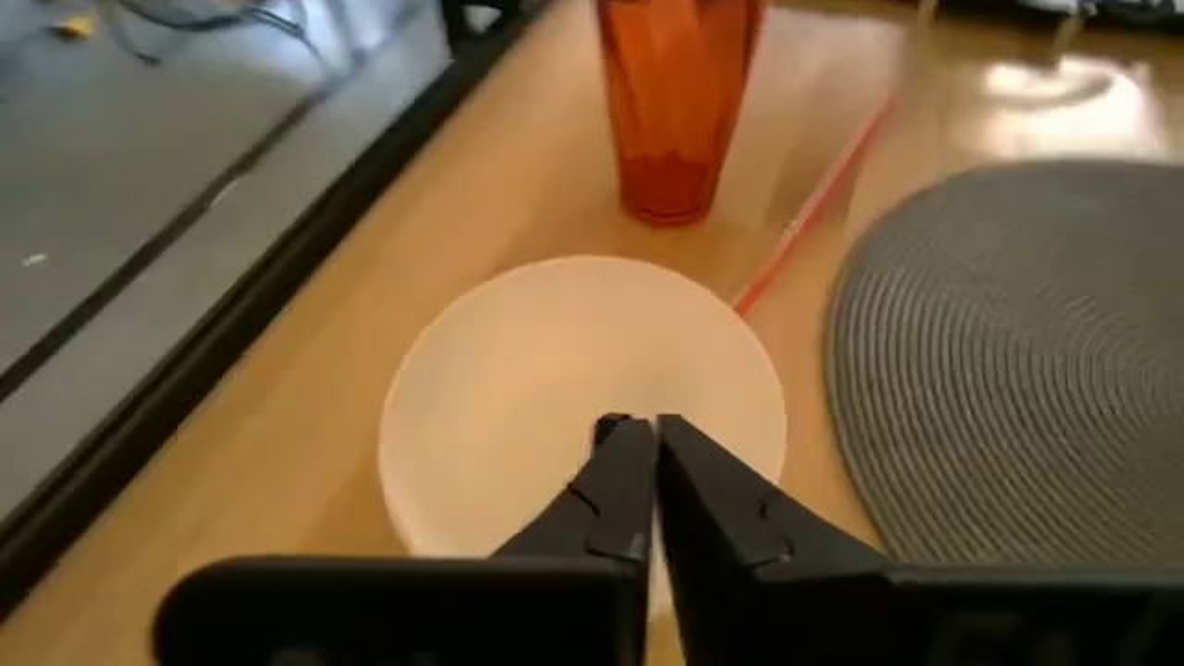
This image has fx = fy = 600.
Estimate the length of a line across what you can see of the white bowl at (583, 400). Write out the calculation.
Actual size ≈ 16.4 cm
Edges: (378, 444), (760, 342)
Size in pixels = sqrt((760 - 378)^2 + (444 - 342)^2) = 395 px
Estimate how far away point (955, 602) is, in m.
0.03
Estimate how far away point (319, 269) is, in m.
0.37
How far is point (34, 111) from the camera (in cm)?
212.5
